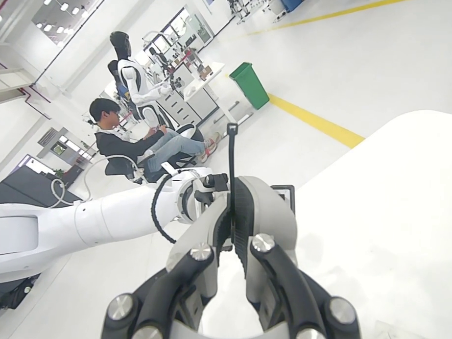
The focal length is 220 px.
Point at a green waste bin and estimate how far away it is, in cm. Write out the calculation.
Position in the image: (244, 75)
Endpoints: (238, 67), (266, 103)
Size in the image = √((266 - 238)² + (103 - 67)²) = 46 px
Physical size ≈ 48.6 cm
Depth = focal length · physical size / size in the image = 220 · 48.6 / 46 = 232.4 cm
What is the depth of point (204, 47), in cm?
539.6
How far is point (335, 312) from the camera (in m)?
0.069
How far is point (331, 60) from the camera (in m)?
2.227
